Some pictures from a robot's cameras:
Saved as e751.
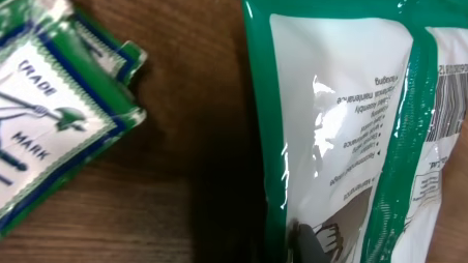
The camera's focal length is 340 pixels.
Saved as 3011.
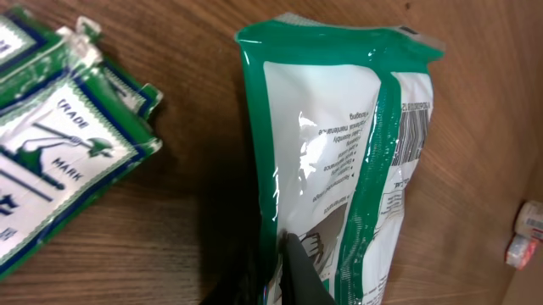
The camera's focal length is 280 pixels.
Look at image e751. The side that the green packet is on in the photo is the left.
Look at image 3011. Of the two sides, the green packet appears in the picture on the left.
